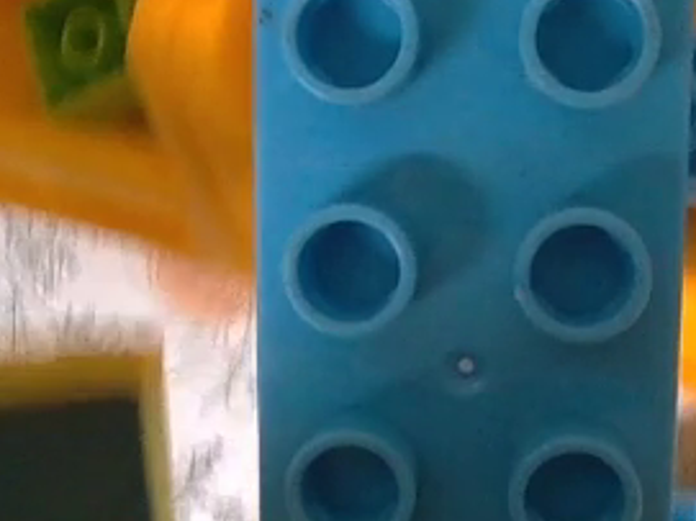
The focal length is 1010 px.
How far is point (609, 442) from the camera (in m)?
0.070
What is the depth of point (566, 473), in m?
0.072
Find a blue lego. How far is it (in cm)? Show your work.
Position in the image: (473, 93)
Endpoints: (257, 339), (675, 350)
Span in pixels = √((675 − 257)² + (350 − 339)²) = 418 px
True span ≈ 3.0 cm
Depth = focal length × true span ÷ span in pixels = 1010 × 3.0 ÷ 418 = 7.2 cm
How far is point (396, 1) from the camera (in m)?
0.067
